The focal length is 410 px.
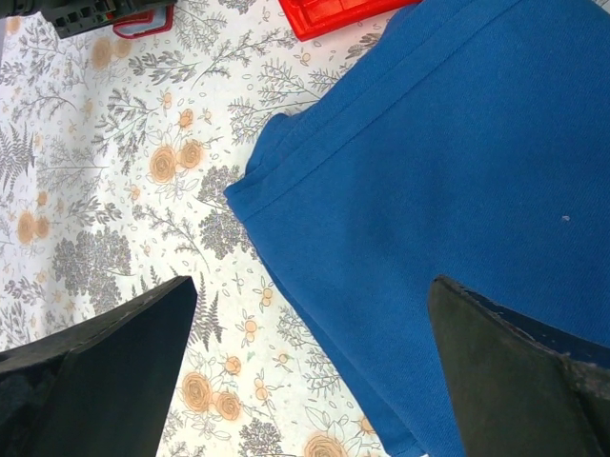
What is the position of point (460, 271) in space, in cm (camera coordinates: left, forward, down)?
(-9.9, 26.0, 2.8)

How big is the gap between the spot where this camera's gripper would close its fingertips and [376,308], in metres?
0.152

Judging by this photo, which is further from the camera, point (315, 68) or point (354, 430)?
point (315, 68)

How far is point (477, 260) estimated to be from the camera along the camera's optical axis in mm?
254

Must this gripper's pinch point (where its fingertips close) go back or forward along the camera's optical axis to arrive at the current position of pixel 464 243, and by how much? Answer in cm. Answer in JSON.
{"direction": "forward", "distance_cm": 10.9}

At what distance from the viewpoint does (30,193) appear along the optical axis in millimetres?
572

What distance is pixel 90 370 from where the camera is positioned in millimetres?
81

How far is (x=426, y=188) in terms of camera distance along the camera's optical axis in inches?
10.65

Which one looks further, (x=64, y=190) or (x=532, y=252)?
(x=64, y=190)

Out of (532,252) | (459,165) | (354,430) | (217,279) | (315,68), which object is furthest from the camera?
(217,279)

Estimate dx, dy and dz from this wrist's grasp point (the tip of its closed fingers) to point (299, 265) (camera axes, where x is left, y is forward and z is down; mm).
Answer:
(6, 171, 8)

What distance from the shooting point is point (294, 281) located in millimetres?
323

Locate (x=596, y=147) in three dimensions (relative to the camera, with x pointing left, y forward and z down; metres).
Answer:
(-0.161, 0.223, -0.045)

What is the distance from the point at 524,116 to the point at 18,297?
0.653m

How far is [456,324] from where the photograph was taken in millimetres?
120

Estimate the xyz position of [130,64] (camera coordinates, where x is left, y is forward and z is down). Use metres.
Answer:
(0.200, 0.474, -0.188)

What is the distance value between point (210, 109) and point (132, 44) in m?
0.151

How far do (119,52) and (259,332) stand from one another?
0.365 meters

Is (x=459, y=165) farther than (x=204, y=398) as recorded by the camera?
No

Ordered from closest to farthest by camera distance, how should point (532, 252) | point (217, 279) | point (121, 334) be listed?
point (121, 334) < point (532, 252) < point (217, 279)

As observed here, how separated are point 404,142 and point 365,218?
0.058 metres

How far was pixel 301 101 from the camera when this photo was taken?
1.177ft

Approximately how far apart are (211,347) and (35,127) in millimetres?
415

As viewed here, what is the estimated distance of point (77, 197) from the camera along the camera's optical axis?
0.517 meters

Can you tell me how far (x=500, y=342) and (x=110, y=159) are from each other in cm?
49.2

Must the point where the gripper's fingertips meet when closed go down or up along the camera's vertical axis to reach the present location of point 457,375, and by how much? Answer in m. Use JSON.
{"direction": "down", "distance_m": 0.023}

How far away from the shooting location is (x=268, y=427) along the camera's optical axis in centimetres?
36.6
